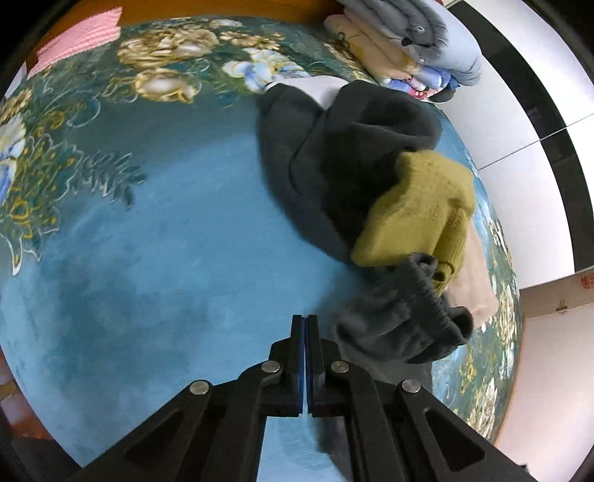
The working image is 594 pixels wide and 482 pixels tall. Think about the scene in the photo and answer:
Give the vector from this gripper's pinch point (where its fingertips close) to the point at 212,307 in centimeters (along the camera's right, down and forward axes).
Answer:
(-9.0, 1.3, 8.8)

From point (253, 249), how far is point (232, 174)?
104mm

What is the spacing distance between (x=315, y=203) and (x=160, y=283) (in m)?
0.208

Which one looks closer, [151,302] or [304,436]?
[151,302]

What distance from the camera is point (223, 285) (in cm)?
23.1

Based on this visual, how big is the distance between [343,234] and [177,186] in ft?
0.724

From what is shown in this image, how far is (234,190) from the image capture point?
26.6 centimetres

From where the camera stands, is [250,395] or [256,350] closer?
[250,395]

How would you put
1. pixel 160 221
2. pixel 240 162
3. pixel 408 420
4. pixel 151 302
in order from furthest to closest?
1. pixel 240 162
2. pixel 160 221
3. pixel 151 302
4. pixel 408 420

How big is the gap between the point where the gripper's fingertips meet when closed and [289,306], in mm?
133

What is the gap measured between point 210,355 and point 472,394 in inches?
28.12

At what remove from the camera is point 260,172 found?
28.9 centimetres

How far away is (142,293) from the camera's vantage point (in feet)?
0.603

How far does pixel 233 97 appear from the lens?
11.88 inches

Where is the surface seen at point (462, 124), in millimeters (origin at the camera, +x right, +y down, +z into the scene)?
(1091, -919, 1040)

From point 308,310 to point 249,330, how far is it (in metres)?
0.077

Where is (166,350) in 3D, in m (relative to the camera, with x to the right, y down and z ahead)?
(-0.130, 0.087, 0.181)

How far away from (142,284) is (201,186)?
0.441 ft

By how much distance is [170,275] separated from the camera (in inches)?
8.04

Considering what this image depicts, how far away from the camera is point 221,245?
0.795 feet

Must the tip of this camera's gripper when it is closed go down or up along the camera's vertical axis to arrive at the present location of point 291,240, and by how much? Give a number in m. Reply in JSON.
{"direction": "up", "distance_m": 0.060}

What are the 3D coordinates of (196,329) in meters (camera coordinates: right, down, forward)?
(-0.103, 0.069, 0.203)

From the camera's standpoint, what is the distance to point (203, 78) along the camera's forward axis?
0.291m

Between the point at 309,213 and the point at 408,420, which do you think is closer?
the point at 408,420

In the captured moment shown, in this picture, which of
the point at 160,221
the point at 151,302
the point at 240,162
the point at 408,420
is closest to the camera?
the point at 408,420

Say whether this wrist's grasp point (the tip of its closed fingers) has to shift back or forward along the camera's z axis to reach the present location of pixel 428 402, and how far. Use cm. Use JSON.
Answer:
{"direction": "back", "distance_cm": 7.6}

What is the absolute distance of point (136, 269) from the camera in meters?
0.186
